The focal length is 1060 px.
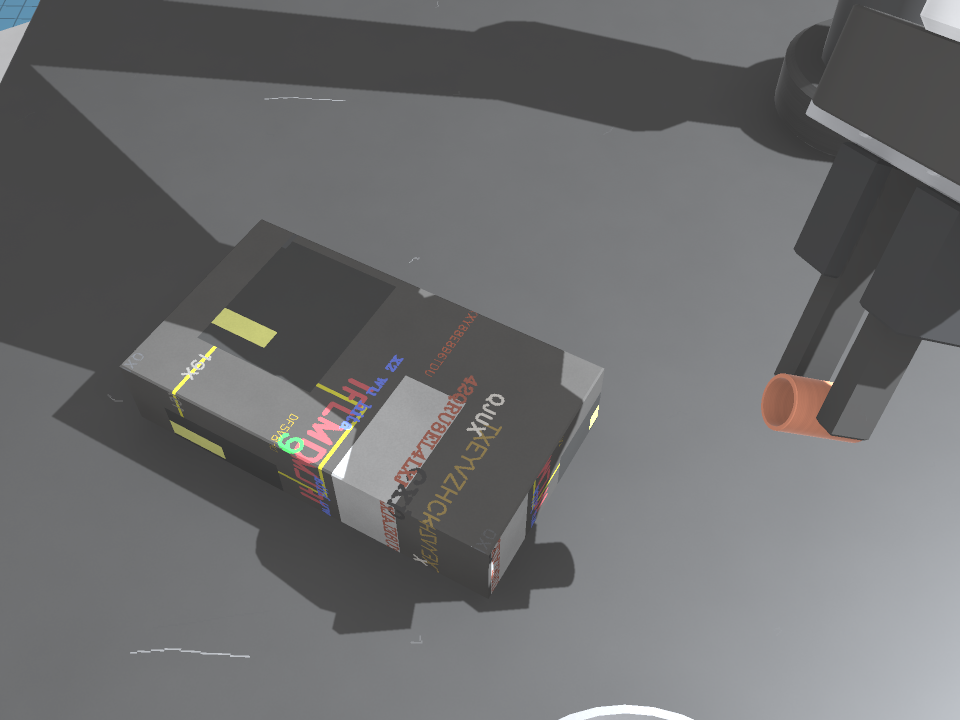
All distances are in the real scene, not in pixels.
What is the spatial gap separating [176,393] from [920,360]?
0.332 metres

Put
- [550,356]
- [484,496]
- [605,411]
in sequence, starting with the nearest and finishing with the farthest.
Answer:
[484,496] < [550,356] < [605,411]

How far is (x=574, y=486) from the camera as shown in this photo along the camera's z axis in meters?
0.449

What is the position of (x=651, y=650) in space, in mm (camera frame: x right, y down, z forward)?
(66, 111, 405)

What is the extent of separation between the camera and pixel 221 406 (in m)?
0.427

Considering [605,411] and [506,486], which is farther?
[605,411]

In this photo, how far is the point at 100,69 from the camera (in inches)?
24.37

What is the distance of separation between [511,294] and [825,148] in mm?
196

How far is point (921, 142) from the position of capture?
289 mm

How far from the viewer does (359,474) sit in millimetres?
407

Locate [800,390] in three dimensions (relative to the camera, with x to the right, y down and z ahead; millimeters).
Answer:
(100, 10, 331)

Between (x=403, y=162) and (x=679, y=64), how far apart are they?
0.179 metres

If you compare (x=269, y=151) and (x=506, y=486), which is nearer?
(x=506, y=486)

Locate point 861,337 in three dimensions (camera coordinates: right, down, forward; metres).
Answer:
(0.115, -0.007, 0.319)

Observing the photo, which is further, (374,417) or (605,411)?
(605,411)

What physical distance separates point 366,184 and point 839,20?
10.14 inches

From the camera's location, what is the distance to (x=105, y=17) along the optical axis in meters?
0.650

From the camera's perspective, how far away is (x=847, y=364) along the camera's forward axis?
323 mm

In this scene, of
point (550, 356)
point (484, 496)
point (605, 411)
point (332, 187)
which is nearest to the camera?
point (484, 496)

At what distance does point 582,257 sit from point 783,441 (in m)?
0.136

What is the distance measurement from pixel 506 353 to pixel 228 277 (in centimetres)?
12.9

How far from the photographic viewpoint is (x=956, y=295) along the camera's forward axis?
0.296m

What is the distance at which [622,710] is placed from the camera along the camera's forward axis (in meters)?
0.362
